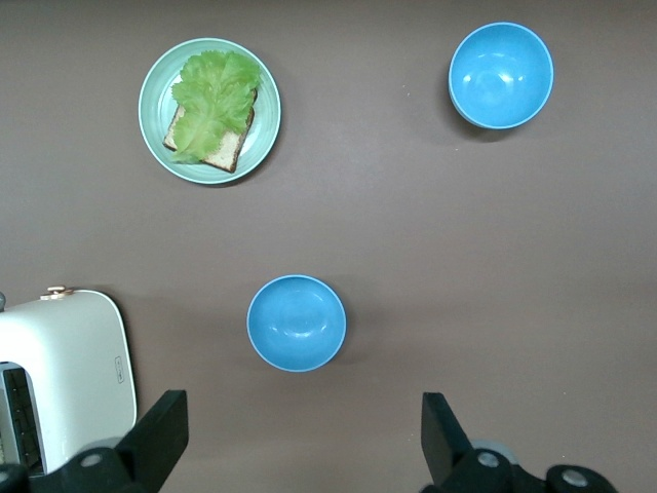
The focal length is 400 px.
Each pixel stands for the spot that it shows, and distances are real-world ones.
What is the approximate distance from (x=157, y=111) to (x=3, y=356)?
35.7 cm

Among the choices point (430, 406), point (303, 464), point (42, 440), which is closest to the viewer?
point (430, 406)

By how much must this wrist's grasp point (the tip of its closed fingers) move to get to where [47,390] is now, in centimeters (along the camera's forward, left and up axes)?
(27.6, 30.7, -9.4)

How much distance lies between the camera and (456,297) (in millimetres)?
583

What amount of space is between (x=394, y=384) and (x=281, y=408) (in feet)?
0.574

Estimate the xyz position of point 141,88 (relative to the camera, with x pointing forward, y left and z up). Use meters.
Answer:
(0.547, 0.264, 0.225)

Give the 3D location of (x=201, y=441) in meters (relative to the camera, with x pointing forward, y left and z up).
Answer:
(0.611, 0.201, -0.294)

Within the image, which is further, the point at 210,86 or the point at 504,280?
the point at 504,280

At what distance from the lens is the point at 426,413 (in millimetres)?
141

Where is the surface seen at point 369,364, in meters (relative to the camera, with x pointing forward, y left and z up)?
(0.594, -0.056, -0.169)

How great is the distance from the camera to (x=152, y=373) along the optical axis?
604mm

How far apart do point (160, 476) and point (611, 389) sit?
0.673 m

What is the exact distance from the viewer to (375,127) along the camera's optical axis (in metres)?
0.567

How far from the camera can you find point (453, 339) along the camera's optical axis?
1.930 feet

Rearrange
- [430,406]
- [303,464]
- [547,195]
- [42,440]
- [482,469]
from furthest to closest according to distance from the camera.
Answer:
[303,464]
[547,195]
[42,440]
[430,406]
[482,469]

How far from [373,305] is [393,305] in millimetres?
30

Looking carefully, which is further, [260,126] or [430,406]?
[260,126]

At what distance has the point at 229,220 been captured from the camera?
583 mm

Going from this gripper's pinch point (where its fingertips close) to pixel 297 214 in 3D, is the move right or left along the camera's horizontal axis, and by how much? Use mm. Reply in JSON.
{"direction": "left", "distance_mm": 40}

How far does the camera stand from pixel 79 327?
0.499m

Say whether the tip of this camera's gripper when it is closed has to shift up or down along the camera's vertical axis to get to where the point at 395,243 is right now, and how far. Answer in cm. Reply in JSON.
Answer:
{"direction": "up", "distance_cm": 7.3}

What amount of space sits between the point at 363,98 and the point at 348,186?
0.127 m

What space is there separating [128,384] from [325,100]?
0.506 meters

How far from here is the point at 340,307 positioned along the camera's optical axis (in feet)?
1.802

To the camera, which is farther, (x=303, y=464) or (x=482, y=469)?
(x=303, y=464)

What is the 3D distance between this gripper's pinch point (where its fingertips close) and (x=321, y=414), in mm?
476

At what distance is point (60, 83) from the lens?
57.3cm
